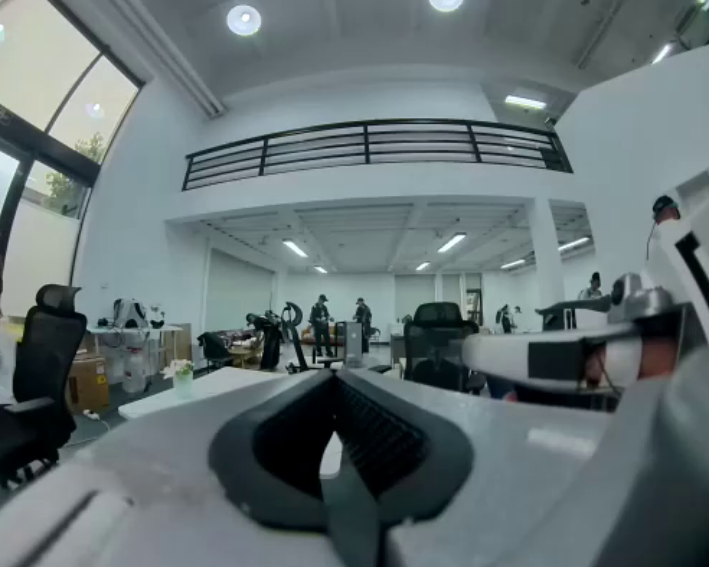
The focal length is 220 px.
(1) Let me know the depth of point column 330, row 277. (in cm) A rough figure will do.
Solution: roughly 593 cm
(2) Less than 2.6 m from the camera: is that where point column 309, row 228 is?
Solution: no
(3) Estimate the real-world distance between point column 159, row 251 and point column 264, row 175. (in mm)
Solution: roughly 2023 mm
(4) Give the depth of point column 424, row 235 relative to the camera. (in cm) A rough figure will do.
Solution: roughly 426 cm
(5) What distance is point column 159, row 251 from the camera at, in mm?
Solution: roughly 2482 mm
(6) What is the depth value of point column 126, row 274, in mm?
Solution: roughly 1967 mm
